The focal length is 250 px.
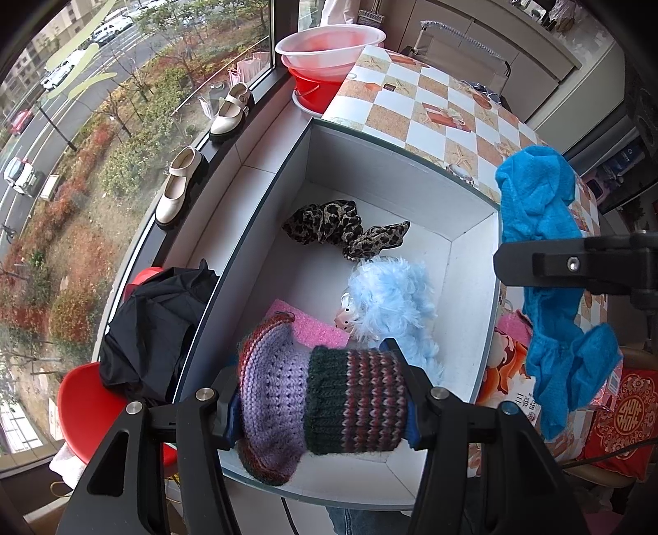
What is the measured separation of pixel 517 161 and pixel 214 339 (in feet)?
0.709

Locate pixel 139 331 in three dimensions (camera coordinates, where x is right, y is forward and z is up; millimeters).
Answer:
(-324, 355, -89)

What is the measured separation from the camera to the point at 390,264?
18.6cm

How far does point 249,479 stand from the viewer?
12.5 cm

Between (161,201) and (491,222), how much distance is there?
74.3 centimetres

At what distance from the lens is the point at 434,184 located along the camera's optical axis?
21.4 centimetres

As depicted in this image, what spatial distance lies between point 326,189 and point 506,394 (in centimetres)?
30.3

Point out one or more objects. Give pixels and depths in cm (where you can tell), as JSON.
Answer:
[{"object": "red chair", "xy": [91, 408]}, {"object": "white-lined box", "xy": [473, 255], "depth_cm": 23.0}, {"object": "leopard-print scarf", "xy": [341, 229], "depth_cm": 22.2}, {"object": "fluffy light-blue toy", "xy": [391, 305], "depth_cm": 17.7}, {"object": "pink sponge", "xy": [313, 327], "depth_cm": 20.2}, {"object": "black garment", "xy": [152, 325], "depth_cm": 37.4}]

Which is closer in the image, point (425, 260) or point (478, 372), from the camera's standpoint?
point (478, 372)

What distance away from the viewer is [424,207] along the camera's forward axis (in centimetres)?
25.4

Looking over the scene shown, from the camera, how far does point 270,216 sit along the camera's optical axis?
0.203m

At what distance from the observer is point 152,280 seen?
17.05 inches

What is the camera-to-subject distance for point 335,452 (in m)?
0.078

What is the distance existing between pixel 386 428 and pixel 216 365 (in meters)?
0.170

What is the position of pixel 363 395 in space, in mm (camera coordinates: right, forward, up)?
(14, 79, -39)

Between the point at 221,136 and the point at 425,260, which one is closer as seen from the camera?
the point at 425,260

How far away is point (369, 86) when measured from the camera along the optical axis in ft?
1.121

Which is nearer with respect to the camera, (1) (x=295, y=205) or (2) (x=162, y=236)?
(1) (x=295, y=205)
